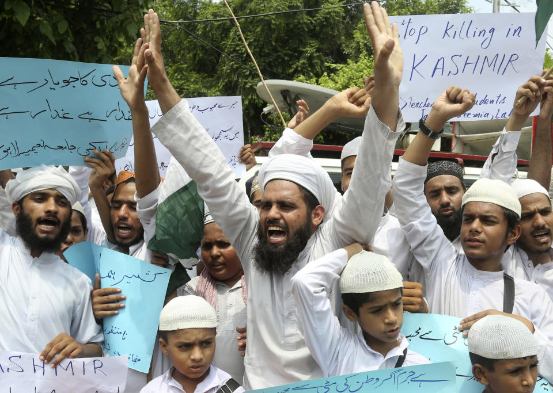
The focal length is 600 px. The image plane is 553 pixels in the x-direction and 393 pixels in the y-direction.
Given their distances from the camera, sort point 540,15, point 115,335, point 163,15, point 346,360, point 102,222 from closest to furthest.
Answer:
point 540,15 < point 346,360 < point 115,335 < point 102,222 < point 163,15

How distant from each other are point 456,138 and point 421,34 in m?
5.25

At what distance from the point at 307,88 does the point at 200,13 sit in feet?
55.4

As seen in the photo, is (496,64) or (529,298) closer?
(529,298)

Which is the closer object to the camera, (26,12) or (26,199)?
(26,199)

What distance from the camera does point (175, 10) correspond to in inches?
880

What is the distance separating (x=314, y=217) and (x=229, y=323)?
79cm

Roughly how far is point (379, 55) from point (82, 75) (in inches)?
71.5

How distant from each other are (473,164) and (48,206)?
534 centimetres

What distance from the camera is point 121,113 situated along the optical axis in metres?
3.55

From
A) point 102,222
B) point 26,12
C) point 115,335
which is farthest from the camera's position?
point 26,12

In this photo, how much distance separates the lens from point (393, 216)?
13.1ft

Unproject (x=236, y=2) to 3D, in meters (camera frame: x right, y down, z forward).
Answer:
(-1.36, -6.59, 20.50)

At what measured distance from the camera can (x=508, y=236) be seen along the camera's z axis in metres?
3.20

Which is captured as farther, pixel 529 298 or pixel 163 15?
pixel 163 15

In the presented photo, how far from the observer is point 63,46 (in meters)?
5.88

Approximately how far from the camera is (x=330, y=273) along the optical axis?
2633 mm

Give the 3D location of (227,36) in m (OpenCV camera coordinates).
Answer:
(-1.64, -5.33, 20.08)

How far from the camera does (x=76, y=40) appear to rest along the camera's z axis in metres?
6.29

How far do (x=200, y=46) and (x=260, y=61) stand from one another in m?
3.13

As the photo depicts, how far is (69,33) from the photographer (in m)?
5.70

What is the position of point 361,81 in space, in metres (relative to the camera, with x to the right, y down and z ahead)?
(2.34, -3.17, 16.59)

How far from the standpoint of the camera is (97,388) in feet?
9.64
